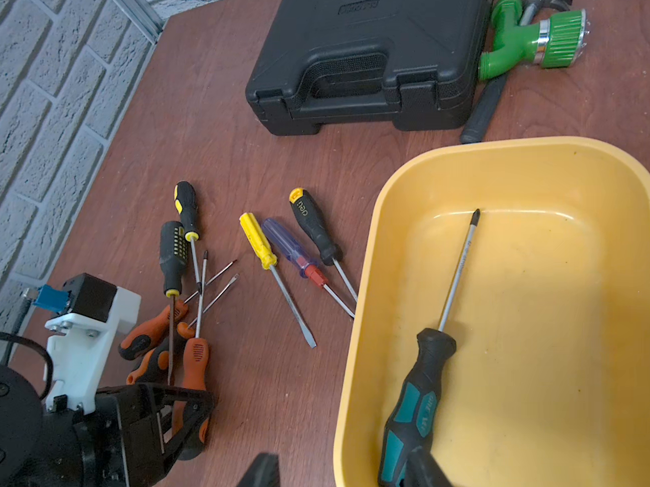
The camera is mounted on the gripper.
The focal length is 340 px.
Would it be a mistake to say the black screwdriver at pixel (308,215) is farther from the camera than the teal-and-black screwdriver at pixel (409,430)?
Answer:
no
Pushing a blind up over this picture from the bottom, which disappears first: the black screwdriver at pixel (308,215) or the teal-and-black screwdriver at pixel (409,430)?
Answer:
the teal-and-black screwdriver
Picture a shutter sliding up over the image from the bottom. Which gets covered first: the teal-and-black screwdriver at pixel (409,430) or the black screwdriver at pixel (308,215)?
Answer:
the teal-and-black screwdriver
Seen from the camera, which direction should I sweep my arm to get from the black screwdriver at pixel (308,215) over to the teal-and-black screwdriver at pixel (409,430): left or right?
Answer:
right
